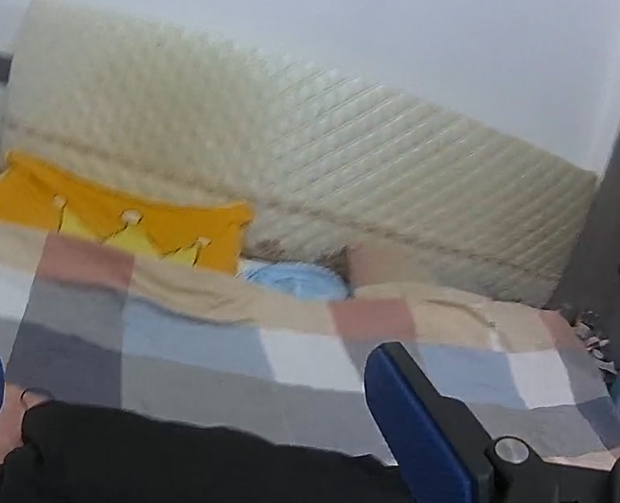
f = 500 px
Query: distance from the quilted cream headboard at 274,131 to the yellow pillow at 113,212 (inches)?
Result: roughly 17.3 in
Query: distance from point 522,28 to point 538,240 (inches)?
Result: roughly 24.5 in
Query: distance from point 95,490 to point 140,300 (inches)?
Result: roughly 21.4 in
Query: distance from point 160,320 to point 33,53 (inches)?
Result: roughly 30.1 in
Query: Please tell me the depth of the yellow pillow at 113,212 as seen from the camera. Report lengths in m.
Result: roughly 1.027 m
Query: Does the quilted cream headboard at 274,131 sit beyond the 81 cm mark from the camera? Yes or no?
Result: yes
